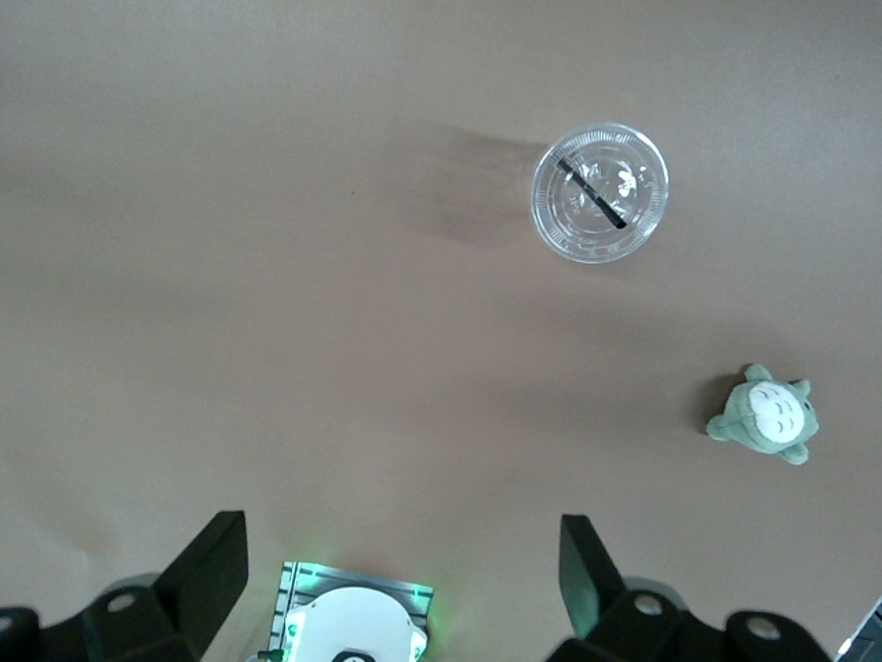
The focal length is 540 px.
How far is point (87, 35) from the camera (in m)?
0.464
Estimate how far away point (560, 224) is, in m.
0.394
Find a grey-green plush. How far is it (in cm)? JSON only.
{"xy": [765, 418], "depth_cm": 53.2}
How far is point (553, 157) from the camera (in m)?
0.375
